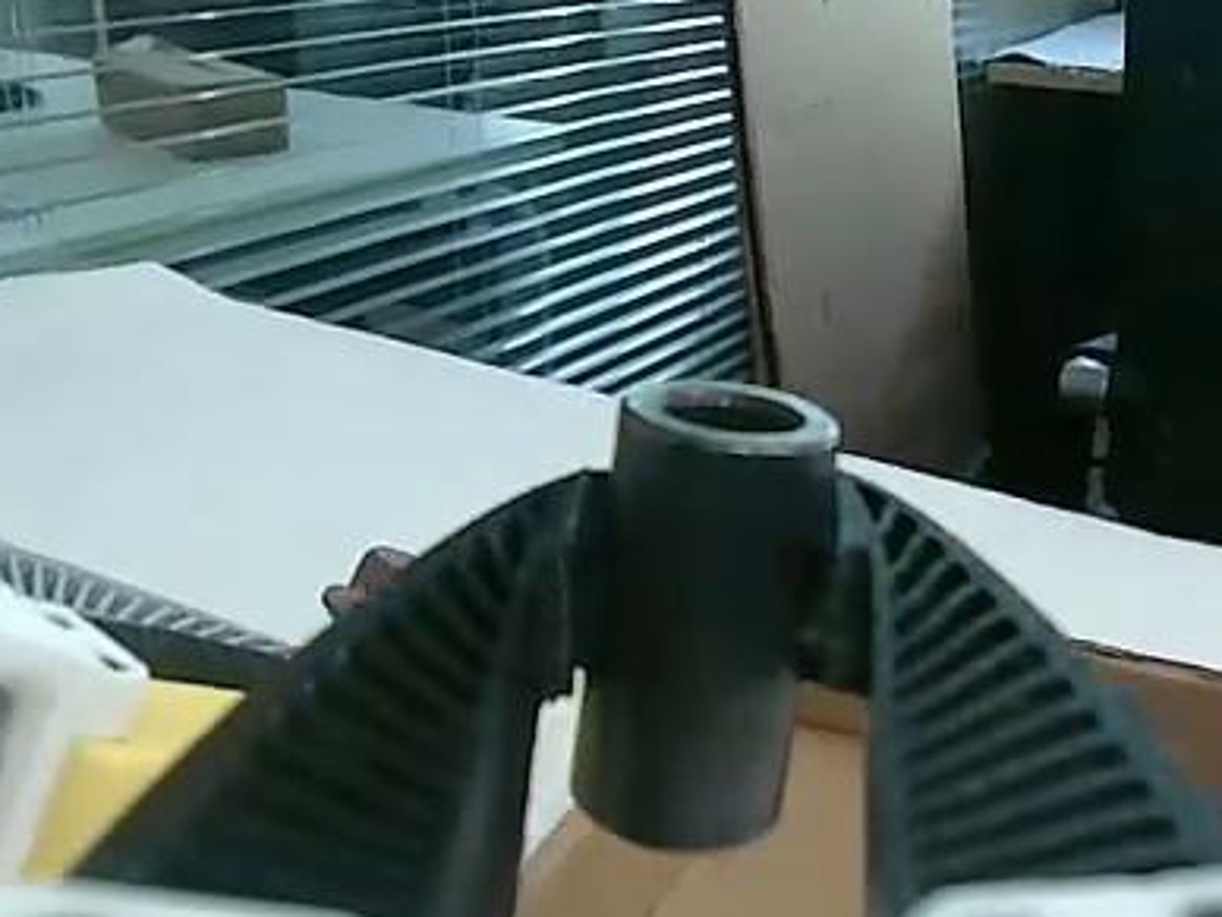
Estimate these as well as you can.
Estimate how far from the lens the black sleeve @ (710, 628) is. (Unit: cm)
11.8
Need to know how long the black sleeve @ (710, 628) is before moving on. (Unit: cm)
4.0
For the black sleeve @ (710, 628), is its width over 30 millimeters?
No
